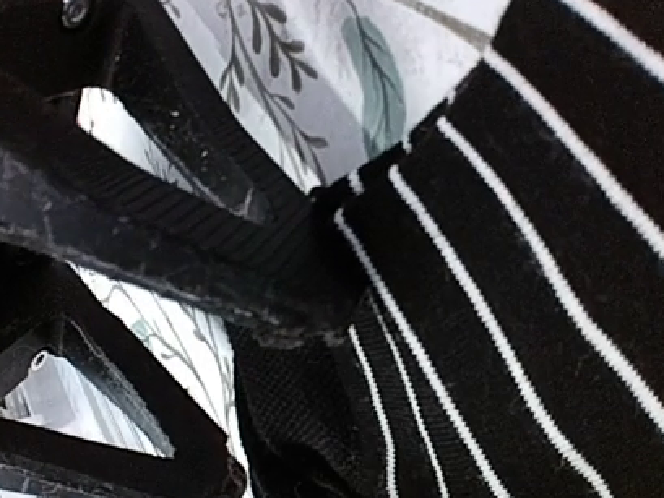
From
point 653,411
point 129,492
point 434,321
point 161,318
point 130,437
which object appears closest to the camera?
point 653,411

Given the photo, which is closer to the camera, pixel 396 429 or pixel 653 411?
pixel 653 411

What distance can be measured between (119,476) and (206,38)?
89 mm

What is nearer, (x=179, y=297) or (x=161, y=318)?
(x=179, y=297)

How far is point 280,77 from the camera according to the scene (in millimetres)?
93

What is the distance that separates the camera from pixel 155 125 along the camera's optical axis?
8.6cm

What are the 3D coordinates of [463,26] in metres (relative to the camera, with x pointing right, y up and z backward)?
(0.016, 0.027, -0.063)

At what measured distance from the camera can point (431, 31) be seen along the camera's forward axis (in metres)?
0.067

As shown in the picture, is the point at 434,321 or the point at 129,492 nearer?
the point at 434,321

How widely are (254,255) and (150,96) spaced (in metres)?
0.039

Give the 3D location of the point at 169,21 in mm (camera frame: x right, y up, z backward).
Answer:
(-28, 39, -88)

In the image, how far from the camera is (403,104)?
0.073 m

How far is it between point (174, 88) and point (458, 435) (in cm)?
6.6

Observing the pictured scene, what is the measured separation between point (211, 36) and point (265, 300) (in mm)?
69

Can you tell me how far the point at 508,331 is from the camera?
0.060 m

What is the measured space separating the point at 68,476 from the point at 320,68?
0.083 m

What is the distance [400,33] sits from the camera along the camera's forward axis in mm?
71

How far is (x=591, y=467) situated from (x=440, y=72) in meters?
0.051

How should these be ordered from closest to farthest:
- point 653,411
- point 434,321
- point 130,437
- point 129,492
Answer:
point 653,411 → point 434,321 → point 129,492 → point 130,437

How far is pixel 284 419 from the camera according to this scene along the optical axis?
0.092 m

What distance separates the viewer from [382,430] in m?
0.080

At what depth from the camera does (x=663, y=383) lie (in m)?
0.045

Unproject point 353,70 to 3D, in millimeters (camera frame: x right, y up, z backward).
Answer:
(3, 27, -79)
